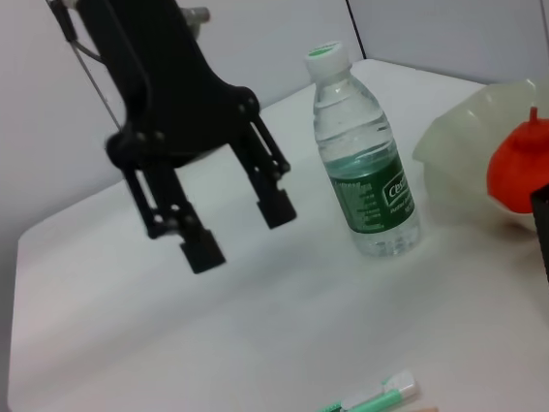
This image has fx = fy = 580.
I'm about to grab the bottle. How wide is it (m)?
0.056 m
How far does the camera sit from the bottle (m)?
0.441 m
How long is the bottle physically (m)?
0.178 m
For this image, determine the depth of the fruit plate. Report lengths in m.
0.526 m
